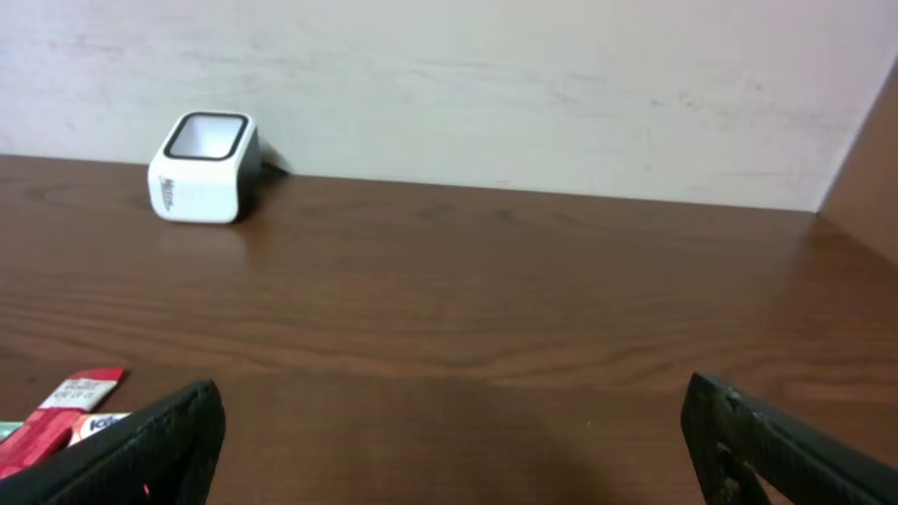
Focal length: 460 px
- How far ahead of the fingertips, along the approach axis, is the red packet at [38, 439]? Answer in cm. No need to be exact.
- 11 cm.
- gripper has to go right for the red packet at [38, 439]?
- Nope.
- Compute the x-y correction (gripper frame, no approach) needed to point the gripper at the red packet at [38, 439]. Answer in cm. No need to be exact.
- 22 cm to the left; 13 cm down.
